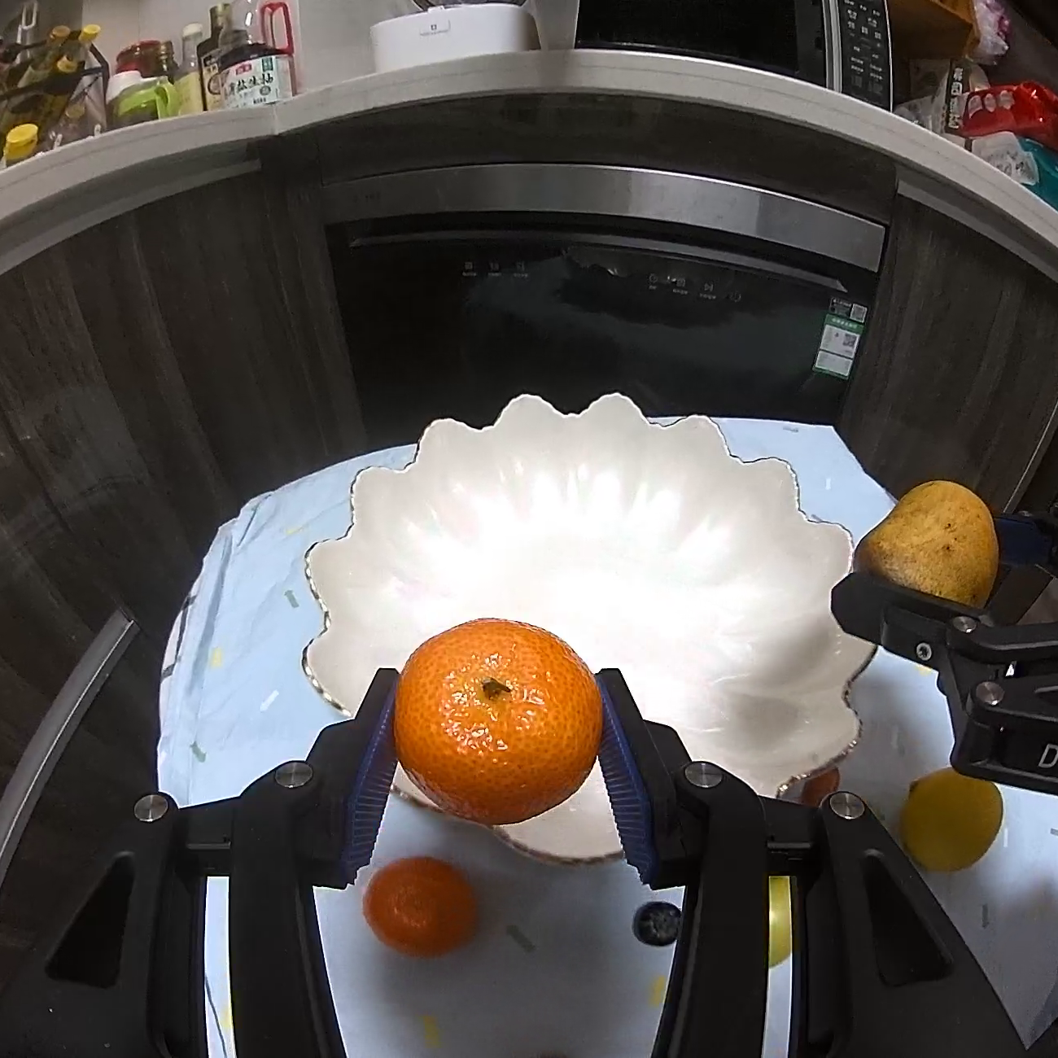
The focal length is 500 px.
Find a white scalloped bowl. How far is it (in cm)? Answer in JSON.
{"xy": [676, 560], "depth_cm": 30.5}
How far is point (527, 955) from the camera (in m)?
0.162
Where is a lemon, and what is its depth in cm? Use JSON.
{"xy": [780, 916], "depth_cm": 13.2}
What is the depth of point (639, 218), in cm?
37.6
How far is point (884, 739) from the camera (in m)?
0.207
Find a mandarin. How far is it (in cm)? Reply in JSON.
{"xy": [496, 706], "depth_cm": 8.9}
